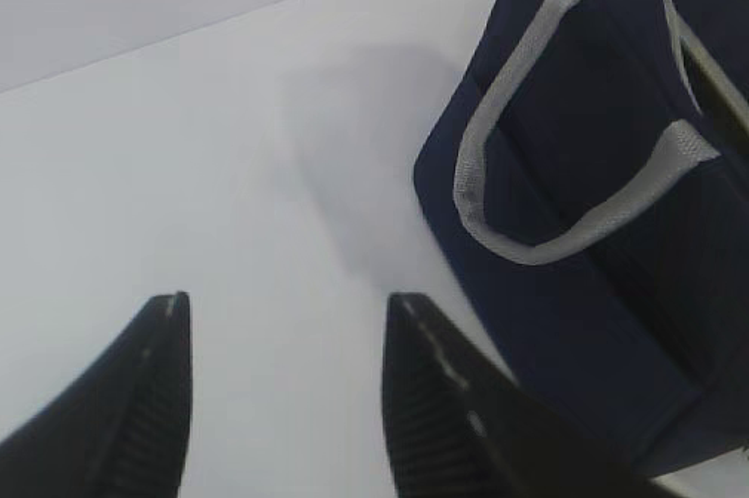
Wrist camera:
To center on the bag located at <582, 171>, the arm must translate right.
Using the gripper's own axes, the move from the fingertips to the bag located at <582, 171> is 14.4 cm right, 5.9 cm down and 23.0 cm forward.
